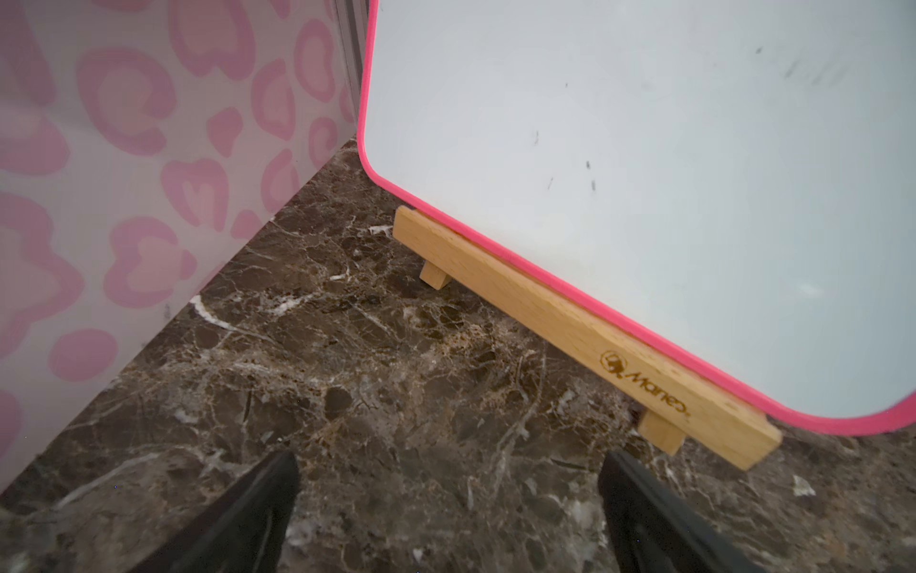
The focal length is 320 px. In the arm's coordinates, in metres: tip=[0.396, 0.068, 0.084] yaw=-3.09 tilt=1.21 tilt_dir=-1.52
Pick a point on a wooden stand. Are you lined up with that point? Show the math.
Wooden stand: at (692, 408)
Spot straight below the gripper: (446, 516)
Offset right in the picture ≈ 0.095 m
Offset up in the picture ≈ 0.025 m
Picture right, in the arm's axes = (cos(yaw), sin(yaw)) = (cos(-3.09), sin(-3.09)) = (-0.999, -0.052)
Picture up, in the arm's axes = (-sin(yaw), cos(yaw)) = (0.052, -0.999)
Move = offset right * picture right + offset up * picture up = 0.095 * (-0.999, -0.052) + 0.025 * (0.052, -0.999) = (-0.094, -0.030) m
New position = tip + move = (0.396, 0.068) + (-0.094, -0.030) = (0.302, 0.038) m
Length of the move = sqrt((-0.094)^2 + (-0.030)^2) = 0.099 m
Lined up (within 0.02 m)? 0.099 >= 0.02, so no
